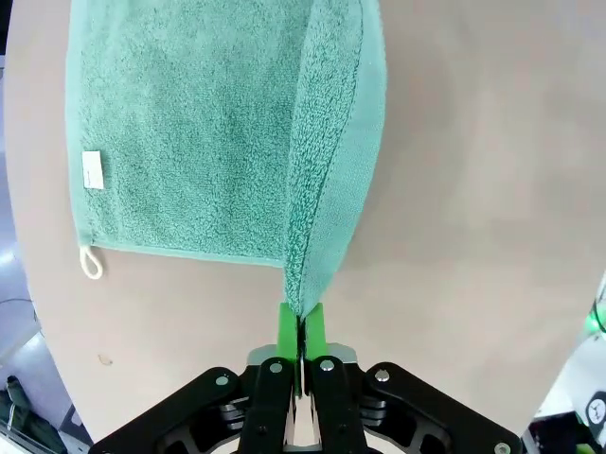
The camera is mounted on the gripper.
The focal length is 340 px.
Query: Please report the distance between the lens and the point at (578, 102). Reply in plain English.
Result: By my estimate, the point at (578, 102) is 187 millimetres from the camera.
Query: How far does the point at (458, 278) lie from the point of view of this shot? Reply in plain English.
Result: In camera coordinates, the point at (458, 278) has a depth of 246 millimetres.
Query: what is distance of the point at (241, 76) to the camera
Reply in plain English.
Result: From where the picture was taken, the point at (241, 76) is about 211 millimetres away.
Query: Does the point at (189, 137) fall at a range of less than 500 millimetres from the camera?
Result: Yes
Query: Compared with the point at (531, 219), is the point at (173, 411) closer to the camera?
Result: Yes
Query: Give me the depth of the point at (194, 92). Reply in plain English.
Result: The range from the camera to the point at (194, 92) is 217 millimetres.
